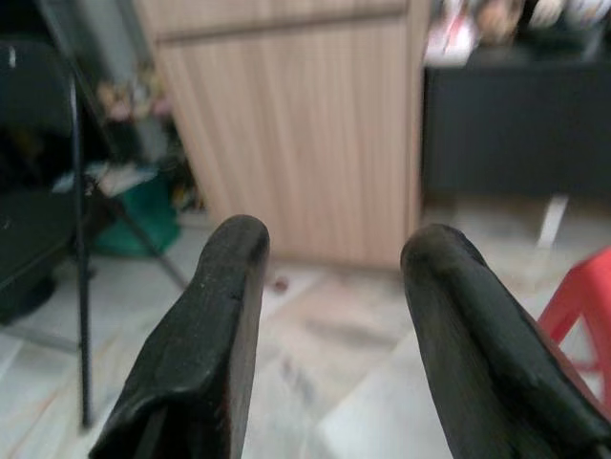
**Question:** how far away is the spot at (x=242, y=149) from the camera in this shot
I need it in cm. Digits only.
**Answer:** 96.8

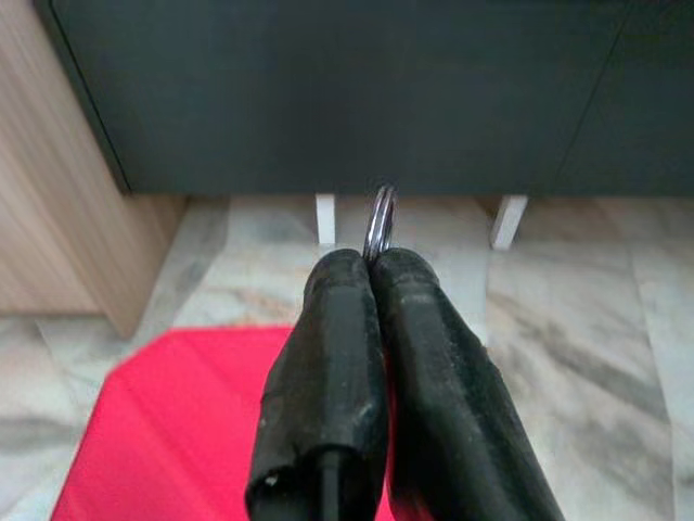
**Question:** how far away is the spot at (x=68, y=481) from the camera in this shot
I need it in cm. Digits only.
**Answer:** 25.1

